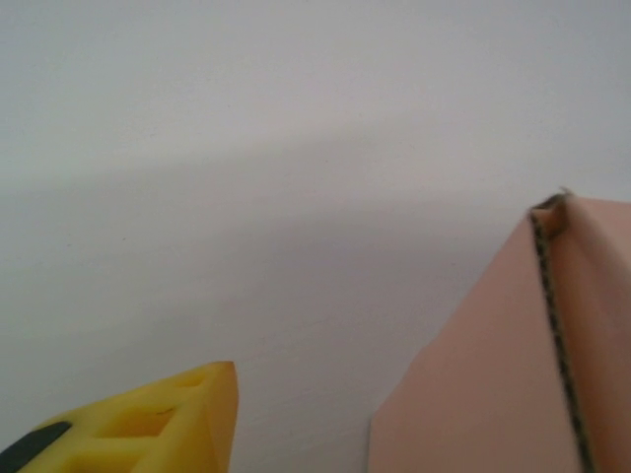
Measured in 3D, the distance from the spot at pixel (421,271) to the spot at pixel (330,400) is 0.06m.
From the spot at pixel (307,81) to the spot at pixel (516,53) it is 0.15m.
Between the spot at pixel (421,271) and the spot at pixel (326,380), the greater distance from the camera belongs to the spot at pixel (421,271).
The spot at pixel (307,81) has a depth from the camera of 0.22m.
